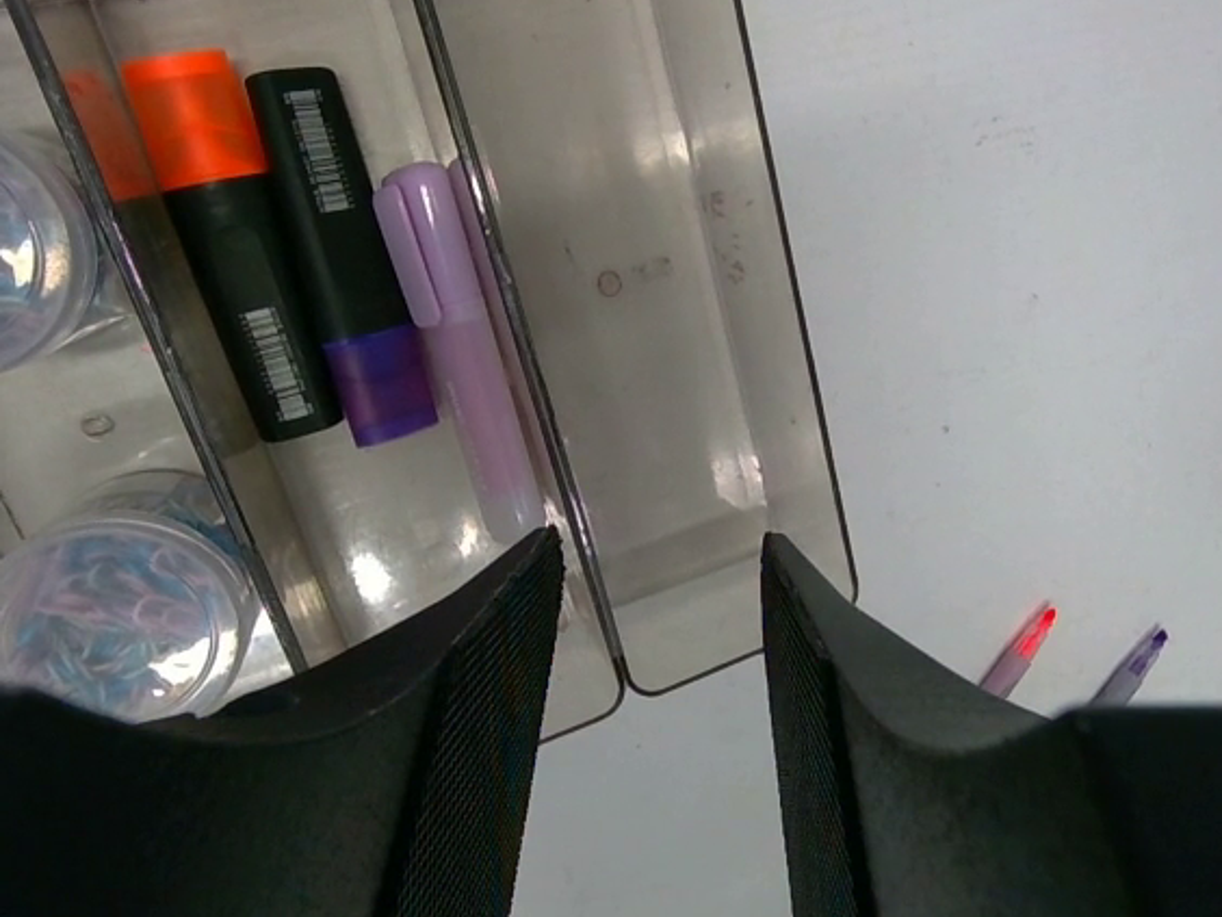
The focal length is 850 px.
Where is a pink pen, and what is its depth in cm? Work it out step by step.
Location: (417, 209)
Edges: (430, 364), (494, 342)
Size in pixels = √((494 − 430)² + (364 − 342)²) = 68 px
Actual size ≈ 2.0 cm
Depth = focal length × actual size / size in pixels = 850 × 2.0 / 68 = 25.0 cm
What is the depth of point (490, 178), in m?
0.262
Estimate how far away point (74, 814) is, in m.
0.040
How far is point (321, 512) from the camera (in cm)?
26.7
